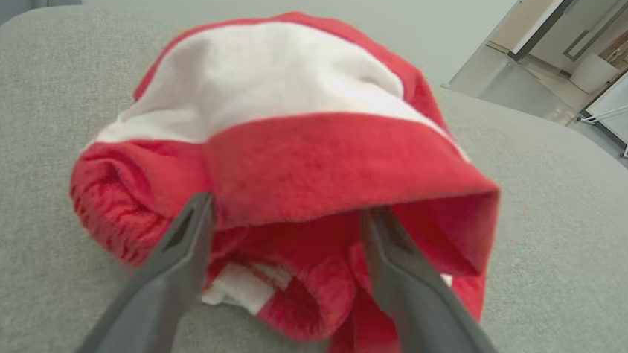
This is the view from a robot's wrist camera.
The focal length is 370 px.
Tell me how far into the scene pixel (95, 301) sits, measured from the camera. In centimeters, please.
12.7

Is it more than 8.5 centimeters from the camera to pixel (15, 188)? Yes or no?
yes

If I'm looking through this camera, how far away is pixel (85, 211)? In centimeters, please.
12.8

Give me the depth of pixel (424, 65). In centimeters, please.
93.3

